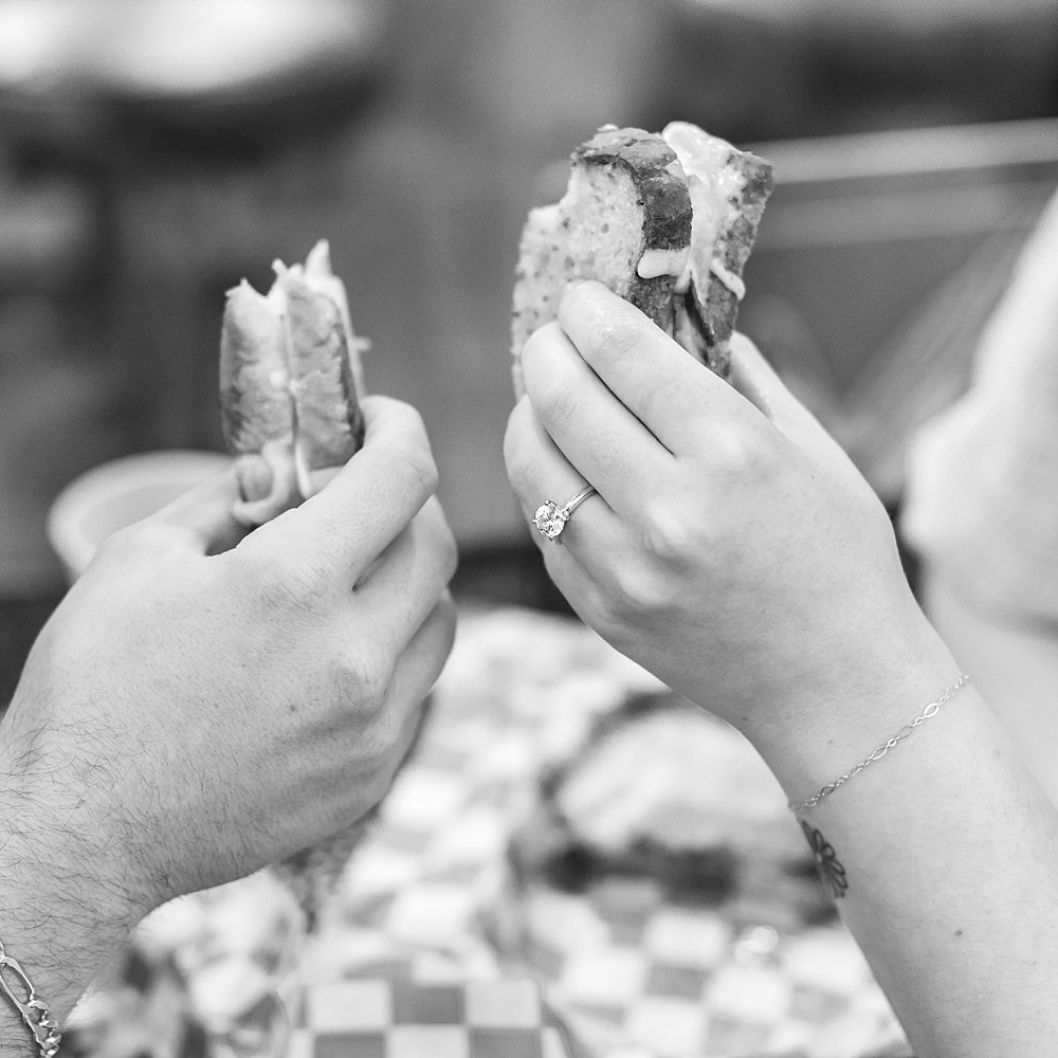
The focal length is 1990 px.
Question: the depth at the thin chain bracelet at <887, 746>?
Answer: 58.2 cm

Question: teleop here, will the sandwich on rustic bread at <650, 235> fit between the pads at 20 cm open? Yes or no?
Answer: Yes

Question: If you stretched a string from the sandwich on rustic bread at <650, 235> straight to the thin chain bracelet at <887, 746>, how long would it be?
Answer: 16.9 cm

